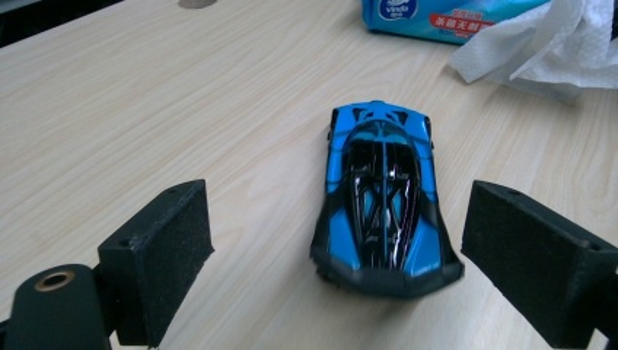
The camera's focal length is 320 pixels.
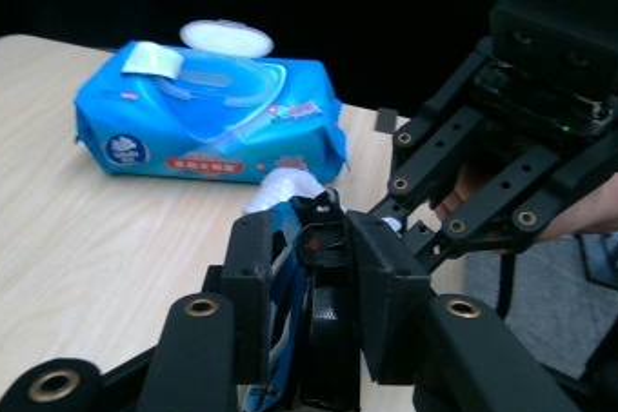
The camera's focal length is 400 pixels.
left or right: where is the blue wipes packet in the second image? left
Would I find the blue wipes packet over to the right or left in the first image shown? right
